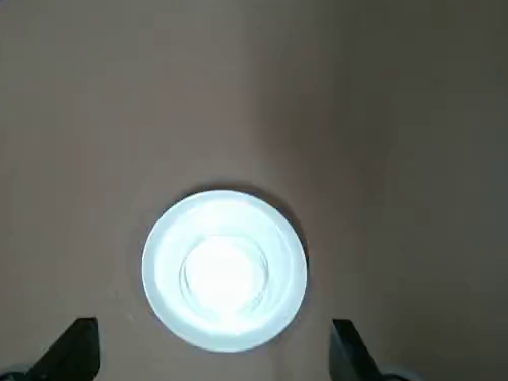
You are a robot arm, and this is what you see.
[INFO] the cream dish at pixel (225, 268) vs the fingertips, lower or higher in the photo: Higher.
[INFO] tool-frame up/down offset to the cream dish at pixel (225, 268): 6.8 centimetres down.
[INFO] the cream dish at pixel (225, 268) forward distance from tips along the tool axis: 29.0 centimetres.
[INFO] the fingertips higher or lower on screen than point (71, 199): Lower.
